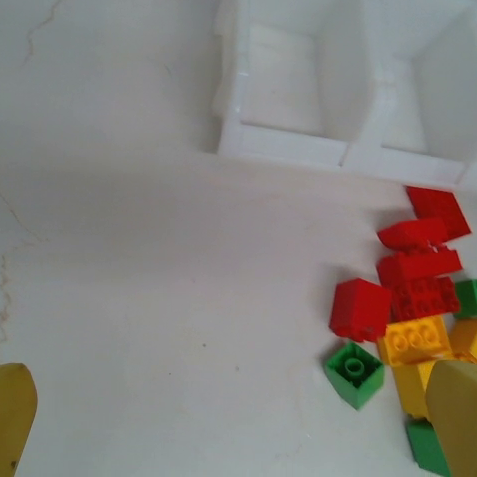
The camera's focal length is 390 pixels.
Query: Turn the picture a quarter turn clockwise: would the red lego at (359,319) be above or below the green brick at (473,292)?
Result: Above.
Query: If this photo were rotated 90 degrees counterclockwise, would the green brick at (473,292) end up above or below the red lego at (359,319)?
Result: Above.
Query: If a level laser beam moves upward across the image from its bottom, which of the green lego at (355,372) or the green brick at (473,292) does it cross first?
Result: The green lego.
